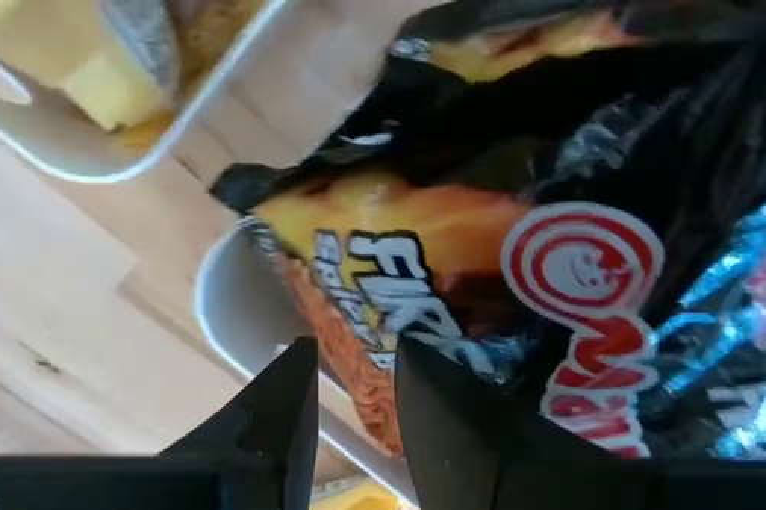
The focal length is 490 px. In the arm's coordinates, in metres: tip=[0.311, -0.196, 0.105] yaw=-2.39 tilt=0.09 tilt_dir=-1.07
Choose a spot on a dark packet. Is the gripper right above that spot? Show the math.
Dark packet: at (429, 327)
Where the gripper would land: (358, 355)
Offset right in the picture ≈ 0.013 m
Offset up in the picture ≈ 0.010 m
Picture right, in the arm's axes = (cos(yaw), sin(yaw)) = (cos(-2.39), sin(-2.39)) = (-0.731, -0.683)
Picture up, in the arm's axes = (-sin(yaw), cos(yaw)) = (0.683, -0.731)
Move = offset right × picture right + offset up × picture up = 0.013 × (-0.731, -0.683) + 0.010 × (0.683, -0.731) = (-0.003, -0.016) m
Target = tip + move = (0.311, -0.196) + (-0.003, -0.016) = (0.308, -0.212) m
Distance to move = √((-0.003)² + (-0.016)²) = 0.016 m
Lined up (within 0.02 m)? 0.016 < 0.02, so yes
